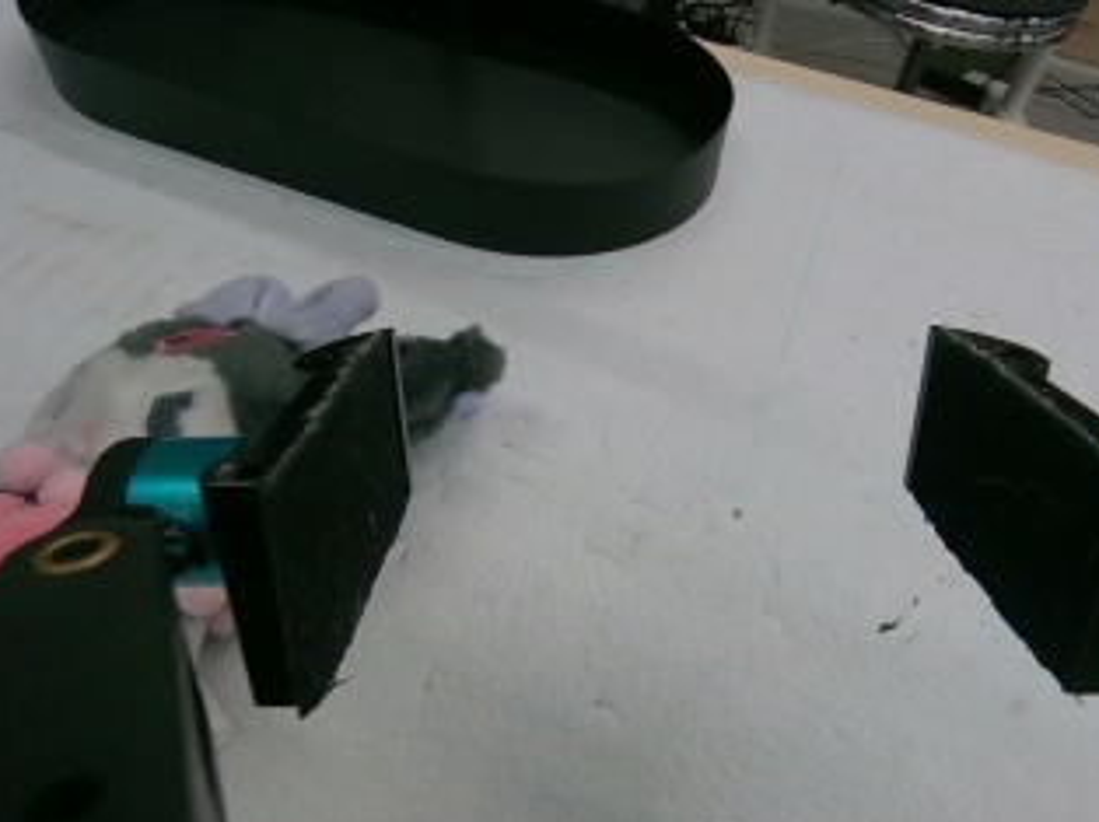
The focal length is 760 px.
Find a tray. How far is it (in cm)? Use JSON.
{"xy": [509, 124], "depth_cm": 32.6}
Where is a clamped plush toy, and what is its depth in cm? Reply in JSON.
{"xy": [194, 376], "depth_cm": 14.6}
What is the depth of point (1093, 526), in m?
0.075
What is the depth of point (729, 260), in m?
0.278
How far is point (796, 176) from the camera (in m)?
0.322
